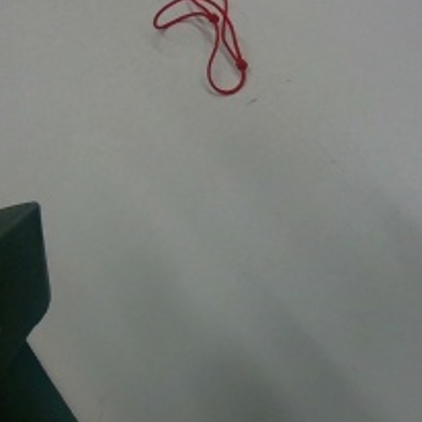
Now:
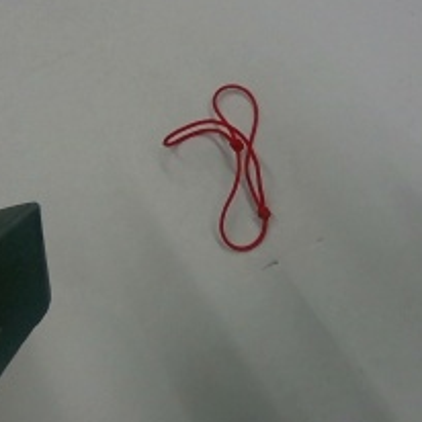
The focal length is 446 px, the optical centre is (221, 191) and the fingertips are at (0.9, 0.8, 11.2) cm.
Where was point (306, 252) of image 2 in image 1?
[278, 89]
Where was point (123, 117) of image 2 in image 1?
[117, 15]
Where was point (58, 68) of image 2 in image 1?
out of view
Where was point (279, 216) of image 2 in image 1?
[253, 68]
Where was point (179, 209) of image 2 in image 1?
[172, 72]
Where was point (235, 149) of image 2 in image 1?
[213, 22]
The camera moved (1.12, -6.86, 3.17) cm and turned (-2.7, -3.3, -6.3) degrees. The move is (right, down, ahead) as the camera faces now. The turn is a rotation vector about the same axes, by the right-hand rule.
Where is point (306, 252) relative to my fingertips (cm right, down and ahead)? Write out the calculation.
In image 1: (278, 89)
Lens distortion: small
With the camera's turn undone = (278, 89) rotated by (2.7, 3.3, 6.3) degrees = (317, 74)
Shift in y = 74 - 252 = -178 px
Pixels from centre = 74 - 191 = -117 px
Depth = (focal length * move down - pixels from centre * move ahead) / shift = (446 * (-6.86) - (-117) * 3.17) / (-178) = (-3059.56 - (-370.89)) / (-178) = -2688.67 / (-178) = 15.1 cm
Right of the camera = (x - centre x) * depth / focal length = (306 - 221) * 15.1 / 446 = 2.9 cm
Down from the camera = (y - centre y) * depth / focal length = (252 - 191) * 15.1 / 446 = 2.1 cm
From the fingertips = (right, down, depth) - fingertips = (2.9, 2.1, 15.1) - (0.9, 0.8, 11.2) = (2.0, 1.3, 3.9) cm
Between the fingers? no
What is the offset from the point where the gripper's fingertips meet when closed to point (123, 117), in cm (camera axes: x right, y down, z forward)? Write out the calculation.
In image 1: (117, 15)
Lens distortion: small
With the camera's turn undone = (117, 15) rotated by (2.7, 3.3, 6.3) degrees = (163, -17)
Shift in y = -17 - 117 = -134 px
Pixels from centre = -17 - 191 = -208 px
Depth = (focal length * move down - pixels from centre * move ahead) / shift = (446 * (-6.86) - (-208) * 3.17) / (-134) = (-3059.56 - (-659.36)) / (-134) = -2400.2 / (-134) = 17.9 cm
Right of the camera = (x - centre x) * depth / focal length = (123 - 221) * 17.9 / 446 = -3.9 cm
Down from the camera = (y - centre y) * depth / focal length = (117 - 191) * 17.9 / 446 = -3.0 cm
From the fingertips = (right, down, depth) - fingertips = (-3.9, -3.0, 17.9) - (0.9, 0.8, 11.2) = (-4.8, -3.8, 6.7) cm
Between the fingers? no
